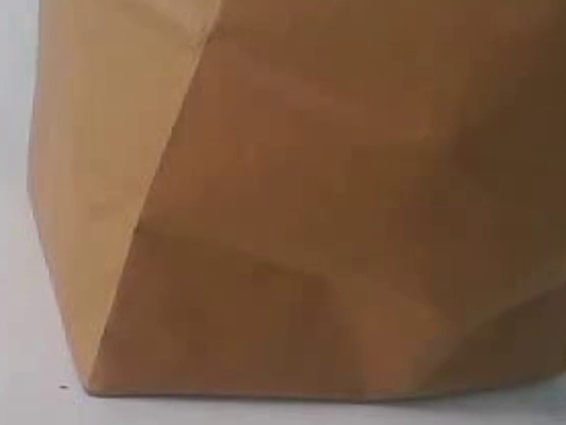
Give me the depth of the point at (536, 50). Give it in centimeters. Maybe 27.6 centimeters.
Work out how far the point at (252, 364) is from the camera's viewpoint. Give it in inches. Looks like 13.8 inches.
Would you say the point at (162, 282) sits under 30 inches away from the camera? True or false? true
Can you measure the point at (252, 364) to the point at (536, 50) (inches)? Around 5.6 inches.
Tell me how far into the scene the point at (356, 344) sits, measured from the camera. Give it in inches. Close to 14.0 inches.
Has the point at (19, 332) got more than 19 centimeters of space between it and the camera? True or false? true
